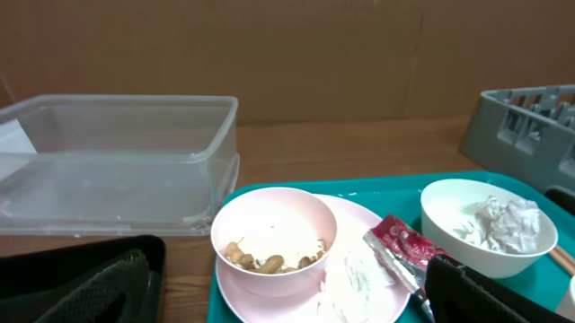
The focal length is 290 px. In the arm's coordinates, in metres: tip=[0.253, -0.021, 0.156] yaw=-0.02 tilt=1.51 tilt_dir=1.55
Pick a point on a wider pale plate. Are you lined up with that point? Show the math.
Wider pale plate: pixel (256, 309)
Going straight down, the gripper lands: below the image
Error right in the image ≈ -0.024 m
Error up in the image ≈ 0.090 m
Image right, in the arm's axes = (cos(yaw), sin(yaw)) = (cos(-0.02), sin(-0.02)) = (1.000, -0.020)
Image up, in the arm's axes = (-sin(yaw), cos(yaw)) = (0.020, 1.000)
Move = error right × image right + error up × image up = -0.024 × (1.000, -0.020) + 0.090 × (0.020, 1.000) = (-0.022, 0.090) m
Goal = tip + move = (0.253, -0.021) + (-0.022, 0.090) = (0.231, 0.069) m
Distance to move = √((-0.022)² + 0.090²) = 0.093 m
Lined up (within 0.02 m)? 0.093 ≥ 0.02, so no
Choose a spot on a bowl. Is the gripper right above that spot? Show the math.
Bowl: pixel (286, 207)
Going straight down, the gripper lands: below the image
Error right in the image ≈ 0.000 m
Error up in the image ≈ 0.199 m
Image right, in the arm's axes = (cos(yaw), sin(yaw)) = (cos(-0.02), sin(-0.02)) = (1.000, -0.020)
Image up, in the arm's axes = (-sin(yaw), cos(yaw)) = (0.020, 1.000)
Move = error right × image right + error up × image up = 0.000 × (1.000, -0.020) + 0.199 × (0.020, 1.000) = (0.004, 0.199) m
Goal = tip + move = (0.253, -0.021) + (0.004, 0.199) = (0.257, 0.178) m
Distance to move = √(0.004² + 0.199²) = 0.199 m
Lined up (within 0.02 m)? 0.199 ≥ 0.02, so no
